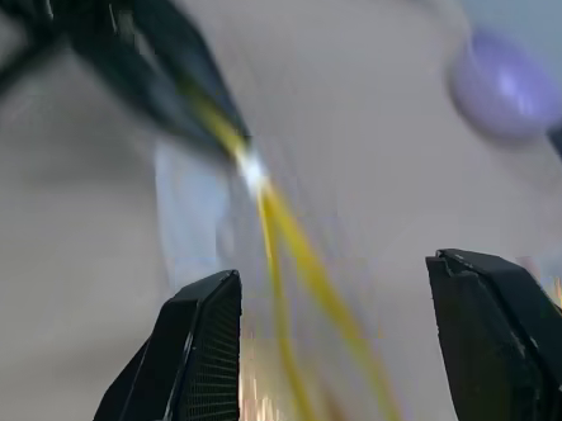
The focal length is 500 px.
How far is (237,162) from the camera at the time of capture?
155 millimetres

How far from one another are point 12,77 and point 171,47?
6.3 cm

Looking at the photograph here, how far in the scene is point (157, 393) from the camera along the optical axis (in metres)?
0.065

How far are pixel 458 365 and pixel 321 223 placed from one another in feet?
0.833

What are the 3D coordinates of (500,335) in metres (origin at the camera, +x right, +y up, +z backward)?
(0.030, -0.017, -0.067)

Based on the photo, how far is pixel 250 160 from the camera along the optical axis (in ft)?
0.495

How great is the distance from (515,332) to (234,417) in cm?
4.9

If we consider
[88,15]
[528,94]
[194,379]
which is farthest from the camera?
[528,94]

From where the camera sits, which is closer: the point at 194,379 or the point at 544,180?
the point at 194,379

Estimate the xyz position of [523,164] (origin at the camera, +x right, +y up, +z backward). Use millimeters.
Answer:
(258, 49, -532)

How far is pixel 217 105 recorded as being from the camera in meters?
0.156

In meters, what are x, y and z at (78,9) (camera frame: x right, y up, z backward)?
(-0.066, 0.065, -0.167)

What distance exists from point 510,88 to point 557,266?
0.185 metres

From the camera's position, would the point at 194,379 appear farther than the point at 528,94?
No

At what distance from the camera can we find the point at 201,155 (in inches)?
6.52

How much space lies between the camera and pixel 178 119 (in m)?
0.159

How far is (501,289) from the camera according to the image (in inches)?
2.86

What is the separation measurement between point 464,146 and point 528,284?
44.9 cm

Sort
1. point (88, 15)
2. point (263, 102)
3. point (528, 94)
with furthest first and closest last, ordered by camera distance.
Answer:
1. point (528, 94)
2. point (263, 102)
3. point (88, 15)

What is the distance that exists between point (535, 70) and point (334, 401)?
16.56 inches

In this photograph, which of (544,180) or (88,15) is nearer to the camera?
(88,15)

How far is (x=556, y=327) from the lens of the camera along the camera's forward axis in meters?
0.065

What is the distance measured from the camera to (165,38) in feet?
0.541
